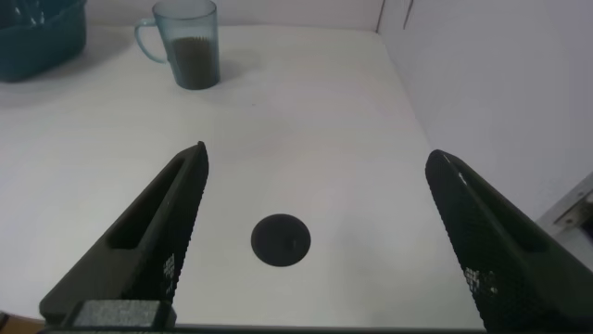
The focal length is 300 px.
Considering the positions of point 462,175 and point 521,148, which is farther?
point 521,148

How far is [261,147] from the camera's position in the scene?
381mm

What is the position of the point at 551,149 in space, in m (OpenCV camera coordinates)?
(0.202, -0.016, 0.233)

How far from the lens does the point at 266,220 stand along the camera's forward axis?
0.310 m

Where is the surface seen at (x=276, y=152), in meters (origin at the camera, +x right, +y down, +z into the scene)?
(-0.022, -0.022, 0.378)

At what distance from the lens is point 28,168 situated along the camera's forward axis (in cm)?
33.6

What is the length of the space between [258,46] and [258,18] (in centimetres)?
10.7

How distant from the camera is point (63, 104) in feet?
1.369

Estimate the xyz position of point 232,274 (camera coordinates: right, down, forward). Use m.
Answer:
(-0.056, 0.093, 0.269)

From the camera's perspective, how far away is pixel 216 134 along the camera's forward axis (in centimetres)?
39.2

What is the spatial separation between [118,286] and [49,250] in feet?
0.915

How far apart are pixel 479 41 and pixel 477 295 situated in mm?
325

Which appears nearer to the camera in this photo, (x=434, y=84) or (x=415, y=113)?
(x=434, y=84)

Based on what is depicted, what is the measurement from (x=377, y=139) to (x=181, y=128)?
0.263 metres

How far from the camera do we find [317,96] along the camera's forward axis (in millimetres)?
468

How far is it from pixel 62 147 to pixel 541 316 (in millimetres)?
451

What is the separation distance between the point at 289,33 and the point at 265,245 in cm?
48.3

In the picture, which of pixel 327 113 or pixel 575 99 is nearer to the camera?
pixel 575 99

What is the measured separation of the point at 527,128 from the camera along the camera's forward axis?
256mm

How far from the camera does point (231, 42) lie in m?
0.577

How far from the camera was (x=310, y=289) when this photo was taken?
0.264 meters

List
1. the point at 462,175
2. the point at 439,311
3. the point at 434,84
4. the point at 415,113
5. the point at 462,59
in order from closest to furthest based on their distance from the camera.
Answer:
the point at 462,175 → the point at 439,311 → the point at 462,59 → the point at 434,84 → the point at 415,113

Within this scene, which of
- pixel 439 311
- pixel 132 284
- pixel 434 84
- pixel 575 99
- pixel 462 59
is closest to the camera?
pixel 132 284
